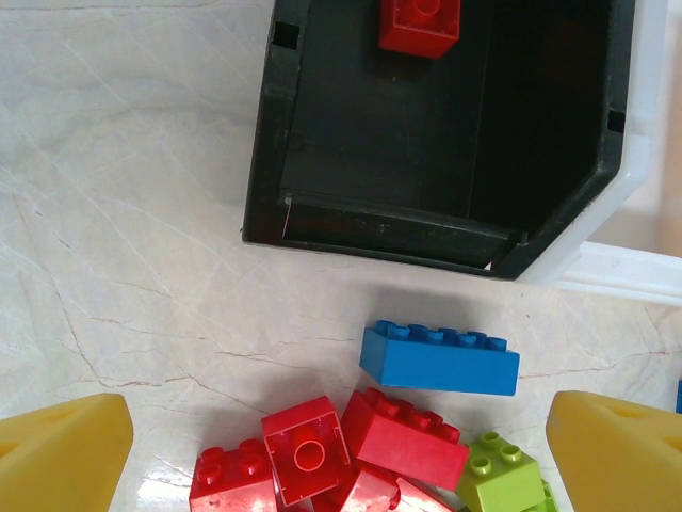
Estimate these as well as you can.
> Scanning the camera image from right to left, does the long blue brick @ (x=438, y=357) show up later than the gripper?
No
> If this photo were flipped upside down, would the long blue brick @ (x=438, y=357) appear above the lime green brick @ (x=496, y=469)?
No
